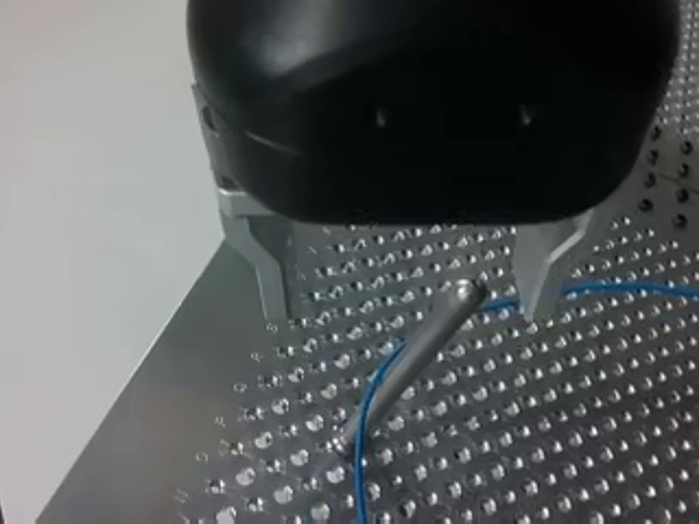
Q: How far off is the point at <409, 389> from whoever took this picture?
A: That's 37.2 cm.
Q: Tell me how much more distant the point at <582, 433> is than the point at <199, 492>.
A: It's 7.3 cm farther away.
Q: i need the depth for the point at <492, 343>
A: Roughly 40.4 cm from the viewpoint.
Q: In this picture, how far from the camera is the point at <14, 169>?
A: Its depth is about 38.4 cm.
Q: What's the spatial distance between the point at <492, 343> and the point at <199, 492>?
A: About 19.3 cm.
Q: Find the distance between the point at <245, 346> and the camera.
A: Somewhere near 35.6 cm.
